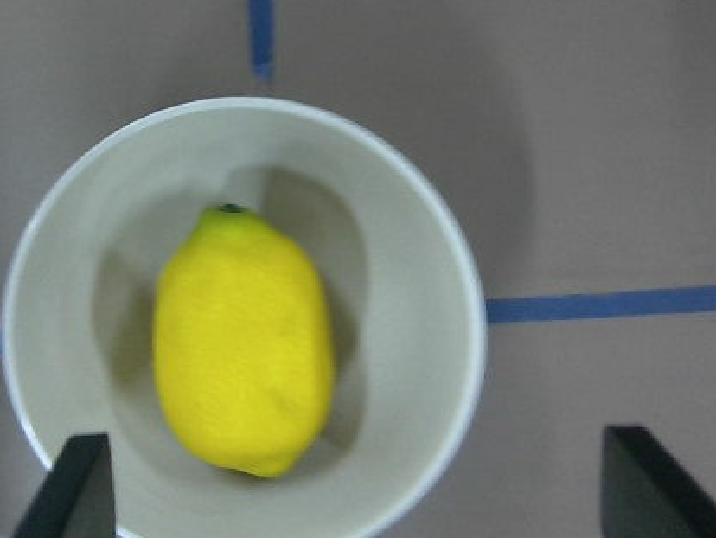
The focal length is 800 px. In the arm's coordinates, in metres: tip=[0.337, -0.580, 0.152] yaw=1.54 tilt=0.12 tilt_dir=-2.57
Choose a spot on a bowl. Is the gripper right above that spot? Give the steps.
Bowl: pixel (383, 239)
Where the gripper would land: (351, 299)
Offset right in the picture ≈ 0.012 m
Offset up in the picture ≈ 0.024 m
Picture right, in the arm's axes = (cos(yaw), sin(yaw)) = (cos(1.54), sin(1.54)) = (0.031, 1.000)
Picture up, in the arm's axes = (-sin(yaw), cos(yaw)) = (-1.000, 0.031)
Move = offset right * picture right + offset up * picture up = 0.012 * (0.031, 1.000) + 0.024 * (-1.000, 0.031) = (-0.024, 0.013) m
New position = tip + move = (0.337, -0.580) + (-0.024, 0.013) = (0.313, -0.567) m
Length of the move = sqrt((-0.024)^2 + 0.013^2) = 0.027 m
Lined up (within 0.02 m)? 0.027 >= 0.02, so no
